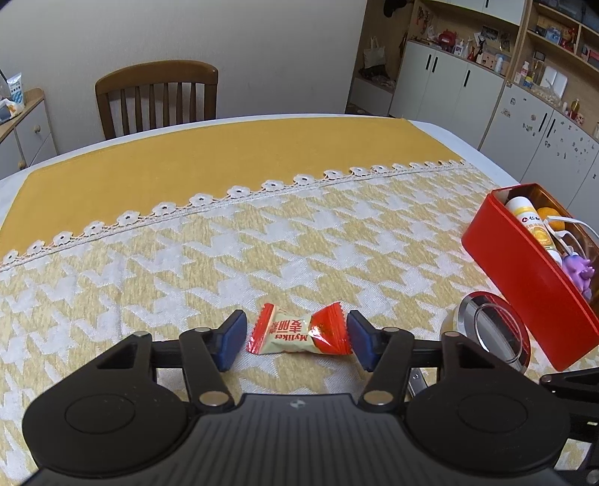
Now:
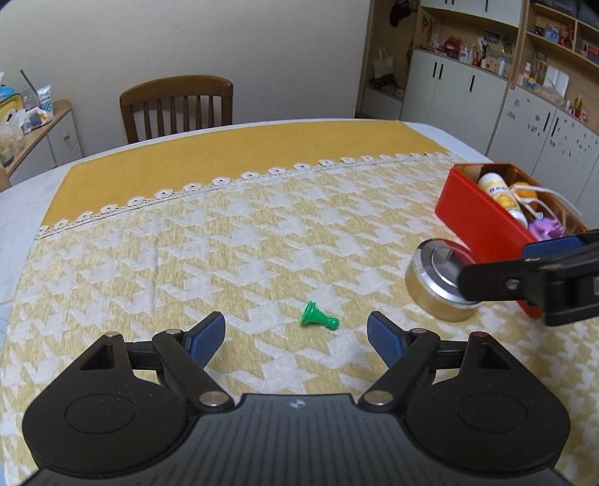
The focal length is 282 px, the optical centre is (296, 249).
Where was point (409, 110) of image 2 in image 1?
[399, 102]
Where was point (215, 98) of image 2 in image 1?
[198, 85]
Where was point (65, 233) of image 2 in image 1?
[15, 271]
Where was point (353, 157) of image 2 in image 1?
[363, 166]
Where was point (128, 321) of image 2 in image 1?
hidden
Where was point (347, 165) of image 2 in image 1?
[358, 178]
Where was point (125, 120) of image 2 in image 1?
[101, 110]
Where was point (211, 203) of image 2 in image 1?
[189, 234]
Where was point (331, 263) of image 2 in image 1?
hidden
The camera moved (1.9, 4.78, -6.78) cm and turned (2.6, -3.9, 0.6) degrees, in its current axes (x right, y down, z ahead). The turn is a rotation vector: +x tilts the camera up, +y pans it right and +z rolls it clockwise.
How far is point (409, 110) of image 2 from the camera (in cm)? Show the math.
Match in image 1: (399, 102)
Lens distortion: too large to triangulate
Estimated depth ~ 226.0 cm
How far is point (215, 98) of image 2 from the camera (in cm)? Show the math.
Match in image 1: (198, 85)
Lens distortion: too large to triangulate
Estimated depth ~ 86.0 cm
